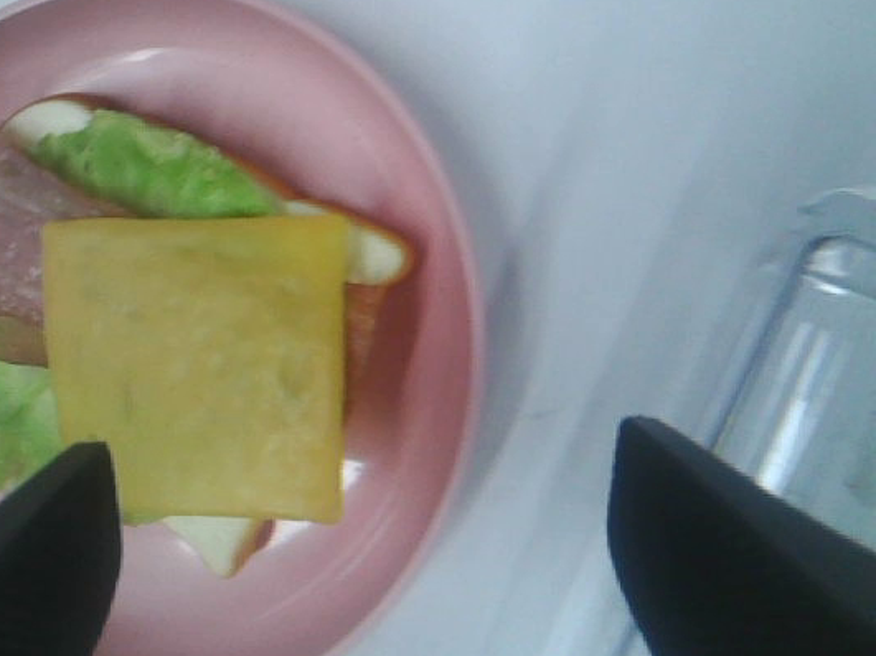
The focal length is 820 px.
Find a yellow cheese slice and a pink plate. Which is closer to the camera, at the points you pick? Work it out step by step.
Yellow cheese slice: pixel (195, 330), depth: about 21.9 cm
Pink plate: pixel (203, 56), depth: about 24.4 cm
Comparison: 21.9 < 24.4
Closer: yellow cheese slice
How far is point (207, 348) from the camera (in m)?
0.218
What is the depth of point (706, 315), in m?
0.233
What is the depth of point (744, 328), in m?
0.231
